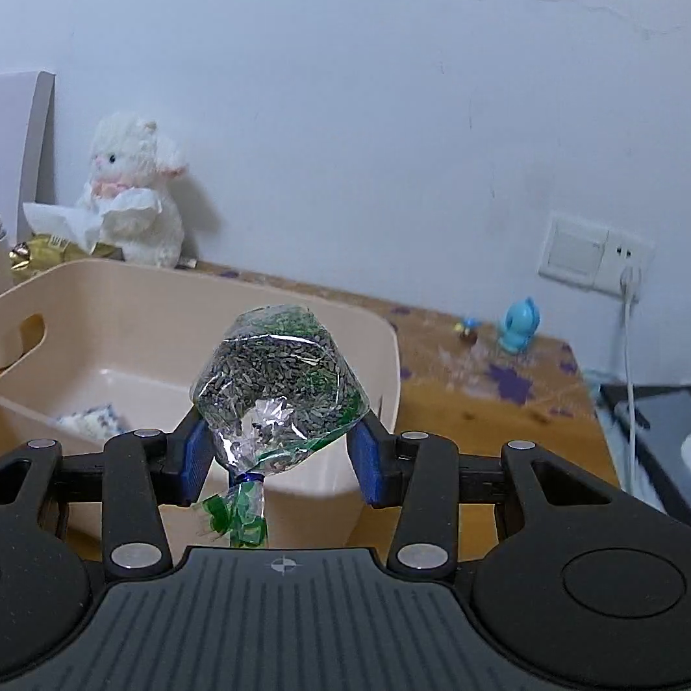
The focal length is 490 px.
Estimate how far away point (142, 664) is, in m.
0.038
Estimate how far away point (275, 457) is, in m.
0.119
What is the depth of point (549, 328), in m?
0.627
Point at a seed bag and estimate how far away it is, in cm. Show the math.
Location: (276, 390)
Edges: (200, 376), (306, 457)
Size in the image = sqrt((306 - 200)^2 + (457 - 376)^2) = 133 px
Actual size ≈ 3.5 cm
Depth = focal length * actual size / size in the image = 490 * 3.5 / 133 = 12.9 cm
